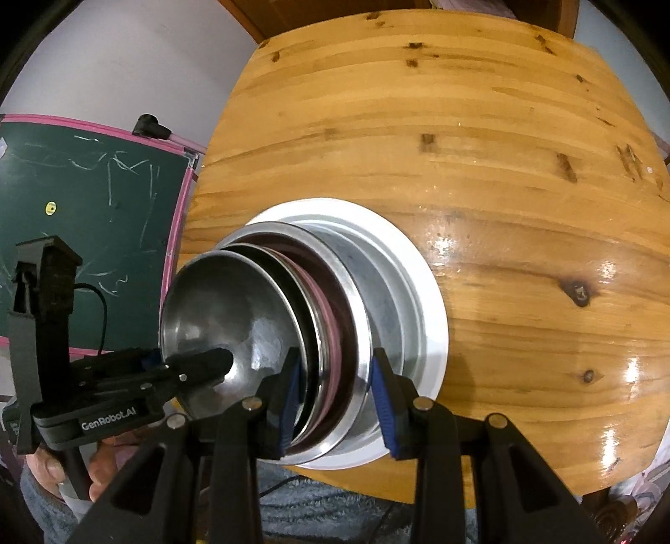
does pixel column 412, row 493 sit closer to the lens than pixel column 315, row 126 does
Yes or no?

Yes

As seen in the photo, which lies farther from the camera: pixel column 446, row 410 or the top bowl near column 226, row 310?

Looks like the top bowl near column 226, row 310.

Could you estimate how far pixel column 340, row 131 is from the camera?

Approximately 221mm.

